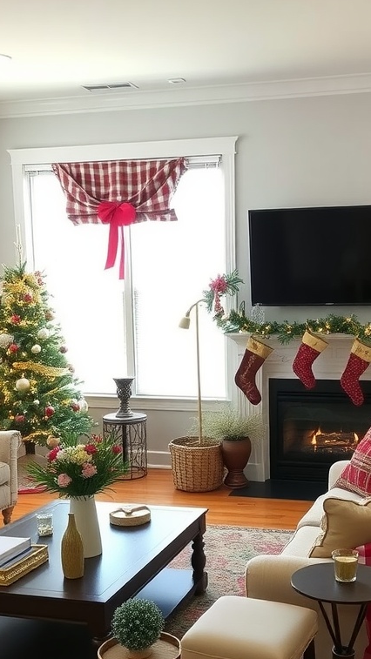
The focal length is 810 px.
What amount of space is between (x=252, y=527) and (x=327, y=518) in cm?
231

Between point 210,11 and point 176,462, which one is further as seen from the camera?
point 176,462

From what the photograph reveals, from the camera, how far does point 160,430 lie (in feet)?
21.9

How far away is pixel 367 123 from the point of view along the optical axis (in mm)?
5894

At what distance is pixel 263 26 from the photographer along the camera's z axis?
15.3 feet

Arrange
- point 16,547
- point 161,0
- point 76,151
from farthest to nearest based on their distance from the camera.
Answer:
1. point 76,151
2. point 161,0
3. point 16,547

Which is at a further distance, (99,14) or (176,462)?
(176,462)

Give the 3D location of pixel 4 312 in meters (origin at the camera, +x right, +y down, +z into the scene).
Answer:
(-1.39, -0.13, 6.32)

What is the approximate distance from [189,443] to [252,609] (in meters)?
3.53

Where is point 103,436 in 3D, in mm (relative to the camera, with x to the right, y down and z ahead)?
(-676, 880, 6659)

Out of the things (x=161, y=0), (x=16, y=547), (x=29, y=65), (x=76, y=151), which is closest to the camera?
(x=16, y=547)

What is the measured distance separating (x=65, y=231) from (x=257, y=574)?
14.8ft

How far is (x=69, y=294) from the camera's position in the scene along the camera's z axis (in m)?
6.88

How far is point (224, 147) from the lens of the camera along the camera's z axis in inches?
246

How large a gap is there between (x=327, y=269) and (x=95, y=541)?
318cm

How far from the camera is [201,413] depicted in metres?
6.32

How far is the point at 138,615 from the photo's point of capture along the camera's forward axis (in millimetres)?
2732

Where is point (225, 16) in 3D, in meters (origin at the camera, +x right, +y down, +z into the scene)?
(0.22, -1.68, 4.48)

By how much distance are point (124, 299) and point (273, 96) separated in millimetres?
1971

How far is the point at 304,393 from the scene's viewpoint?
6136mm

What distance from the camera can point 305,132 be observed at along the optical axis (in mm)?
6045

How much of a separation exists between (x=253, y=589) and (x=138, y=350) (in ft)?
12.9
